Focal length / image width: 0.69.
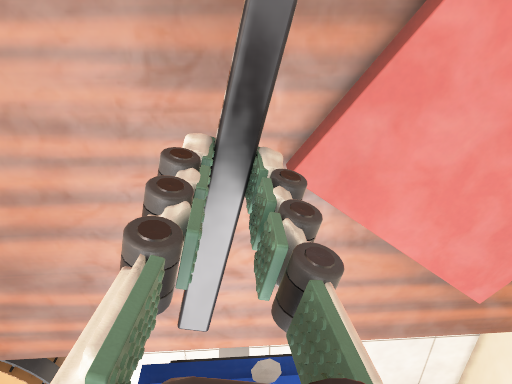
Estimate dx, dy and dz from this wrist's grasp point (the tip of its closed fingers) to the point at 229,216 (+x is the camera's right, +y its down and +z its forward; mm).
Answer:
(-2, 15, 18)

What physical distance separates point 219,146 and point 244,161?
0.041 ft

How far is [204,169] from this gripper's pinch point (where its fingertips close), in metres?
0.022

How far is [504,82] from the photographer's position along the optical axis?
277 millimetres

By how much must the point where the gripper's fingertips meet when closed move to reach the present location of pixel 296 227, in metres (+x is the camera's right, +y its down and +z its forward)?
(0.023, 0.015, -0.037)

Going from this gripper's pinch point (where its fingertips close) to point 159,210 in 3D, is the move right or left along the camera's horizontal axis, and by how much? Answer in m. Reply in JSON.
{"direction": "left", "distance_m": 0.018}

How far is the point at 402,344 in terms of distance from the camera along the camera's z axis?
5.732 feet

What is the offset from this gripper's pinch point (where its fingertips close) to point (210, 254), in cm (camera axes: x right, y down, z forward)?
(-1.2, 3.5, 2.8)

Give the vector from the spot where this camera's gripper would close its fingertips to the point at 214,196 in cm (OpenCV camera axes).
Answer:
(-0.8, 0.6, 1.2)

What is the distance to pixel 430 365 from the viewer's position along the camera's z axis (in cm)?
184.6

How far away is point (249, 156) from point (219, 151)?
1.3 centimetres

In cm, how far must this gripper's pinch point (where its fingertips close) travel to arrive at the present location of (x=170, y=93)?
17.2

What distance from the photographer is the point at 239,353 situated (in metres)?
1.168

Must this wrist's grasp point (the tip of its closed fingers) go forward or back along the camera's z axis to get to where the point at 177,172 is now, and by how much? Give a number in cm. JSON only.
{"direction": "back", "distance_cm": 2.3}

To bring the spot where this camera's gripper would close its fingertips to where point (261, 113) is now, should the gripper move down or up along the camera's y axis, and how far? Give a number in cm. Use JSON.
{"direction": "up", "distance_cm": 2.7}

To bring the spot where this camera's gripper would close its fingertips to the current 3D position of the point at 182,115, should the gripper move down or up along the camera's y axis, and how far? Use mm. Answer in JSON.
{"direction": "up", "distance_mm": 60}

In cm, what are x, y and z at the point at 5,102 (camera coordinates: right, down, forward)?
(-20.1, -7.2, 28.8)

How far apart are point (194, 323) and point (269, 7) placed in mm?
162

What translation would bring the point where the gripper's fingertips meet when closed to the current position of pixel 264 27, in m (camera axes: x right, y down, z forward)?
(0.014, -0.055, -0.021)

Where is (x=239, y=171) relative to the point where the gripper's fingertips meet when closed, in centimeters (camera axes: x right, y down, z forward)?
(0.3, -0.5, 0.6)
